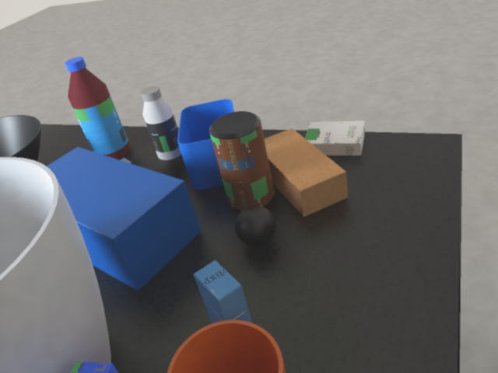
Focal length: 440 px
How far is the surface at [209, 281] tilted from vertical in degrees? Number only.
90
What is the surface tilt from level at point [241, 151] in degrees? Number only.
90
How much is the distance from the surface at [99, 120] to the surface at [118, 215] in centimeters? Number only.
29.8
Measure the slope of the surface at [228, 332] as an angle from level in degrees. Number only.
90
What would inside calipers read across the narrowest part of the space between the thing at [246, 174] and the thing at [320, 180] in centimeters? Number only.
0.7
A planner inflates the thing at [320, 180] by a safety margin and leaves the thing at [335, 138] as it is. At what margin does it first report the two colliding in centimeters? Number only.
0.5
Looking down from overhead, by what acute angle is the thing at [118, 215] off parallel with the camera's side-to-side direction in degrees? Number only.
37
